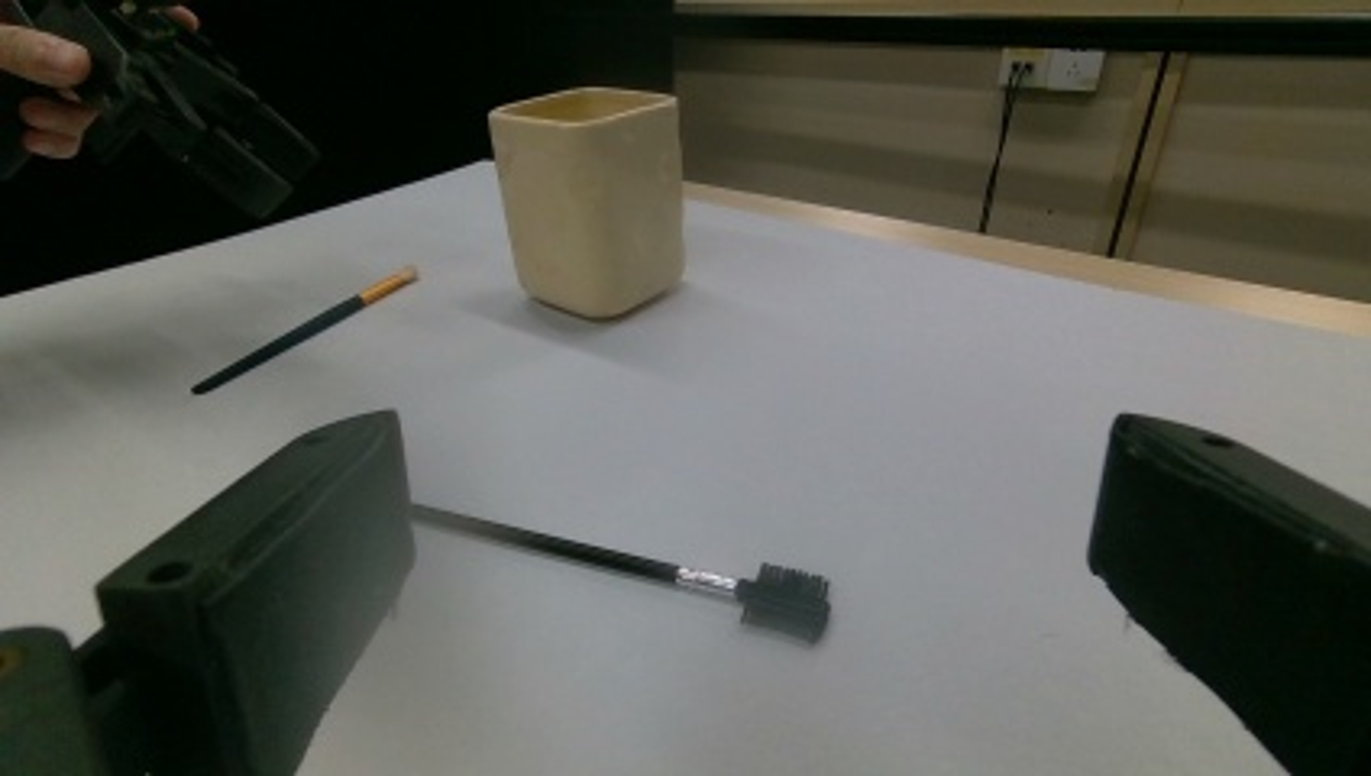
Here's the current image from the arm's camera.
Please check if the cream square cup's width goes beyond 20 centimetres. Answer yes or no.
No

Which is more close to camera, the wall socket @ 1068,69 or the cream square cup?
The cream square cup

